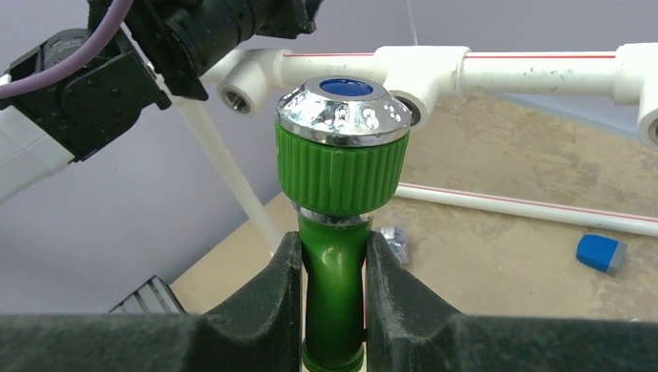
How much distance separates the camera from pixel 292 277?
10.2 centimetres

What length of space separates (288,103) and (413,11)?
2.832 feet

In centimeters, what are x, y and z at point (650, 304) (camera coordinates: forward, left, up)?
(47.9, -38.8, -14.3)

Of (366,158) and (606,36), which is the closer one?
(366,158)

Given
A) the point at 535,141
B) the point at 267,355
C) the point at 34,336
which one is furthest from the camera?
the point at 535,141

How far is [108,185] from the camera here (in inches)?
25.24

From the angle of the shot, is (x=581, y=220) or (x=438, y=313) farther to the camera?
(x=581, y=220)

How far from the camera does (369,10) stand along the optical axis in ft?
2.679

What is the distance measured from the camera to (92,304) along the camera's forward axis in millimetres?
707

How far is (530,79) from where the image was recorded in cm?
24.4

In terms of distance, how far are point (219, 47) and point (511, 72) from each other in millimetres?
200

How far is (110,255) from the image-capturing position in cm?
69.2

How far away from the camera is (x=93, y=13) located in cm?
25.7

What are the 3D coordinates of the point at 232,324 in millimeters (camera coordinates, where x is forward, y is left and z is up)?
(72, 17, -24)

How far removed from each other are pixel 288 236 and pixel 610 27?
66.4 cm

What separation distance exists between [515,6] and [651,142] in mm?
575

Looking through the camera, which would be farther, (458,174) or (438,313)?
(458,174)

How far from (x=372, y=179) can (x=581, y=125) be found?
73.3 cm

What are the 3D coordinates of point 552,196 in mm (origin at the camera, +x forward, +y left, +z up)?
(624, -343, -17)

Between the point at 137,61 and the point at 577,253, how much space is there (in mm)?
554

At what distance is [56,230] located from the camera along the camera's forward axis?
621 millimetres

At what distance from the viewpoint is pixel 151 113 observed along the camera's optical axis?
2.091 ft

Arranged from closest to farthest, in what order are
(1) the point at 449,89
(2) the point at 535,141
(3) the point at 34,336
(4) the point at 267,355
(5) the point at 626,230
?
(3) the point at 34,336 → (4) the point at 267,355 → (1) the point at 449,89 → (5) the point at 626,230 → (2) the point at 535,141
